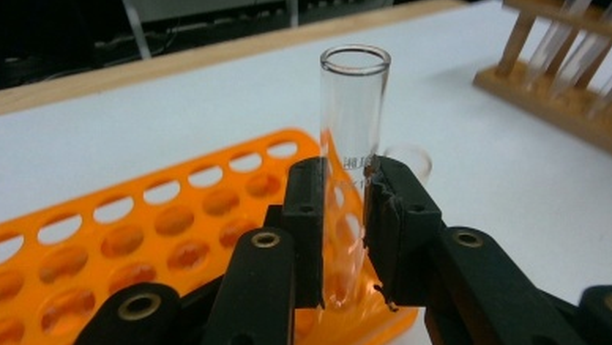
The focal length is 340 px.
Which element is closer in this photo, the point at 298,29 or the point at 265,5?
the point at 298,29

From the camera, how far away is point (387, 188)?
8.6 cm

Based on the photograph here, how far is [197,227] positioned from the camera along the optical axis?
0.160 metres

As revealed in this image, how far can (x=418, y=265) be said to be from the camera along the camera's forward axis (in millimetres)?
78

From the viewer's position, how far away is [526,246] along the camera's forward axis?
20.5 centimetres

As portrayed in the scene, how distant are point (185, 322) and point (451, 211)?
20.1cm

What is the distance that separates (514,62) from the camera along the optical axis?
1.061ft

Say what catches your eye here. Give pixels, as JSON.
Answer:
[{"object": "clear glass test tube", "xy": [350, 152]}]

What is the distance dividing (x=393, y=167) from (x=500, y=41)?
1.440 ft

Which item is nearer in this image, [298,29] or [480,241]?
[480,241]

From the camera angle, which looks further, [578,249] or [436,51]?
[436,51]

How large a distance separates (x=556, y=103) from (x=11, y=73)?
6.909ft

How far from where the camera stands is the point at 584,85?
0.310 m

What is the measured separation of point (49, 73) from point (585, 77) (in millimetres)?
1961

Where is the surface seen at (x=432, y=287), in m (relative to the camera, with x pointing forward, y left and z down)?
(0.075, -0.028, 0.026)

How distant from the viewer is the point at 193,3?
1.575 meters

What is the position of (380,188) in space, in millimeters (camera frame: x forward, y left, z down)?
(87, -19, 4)

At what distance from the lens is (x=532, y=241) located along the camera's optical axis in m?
0.207
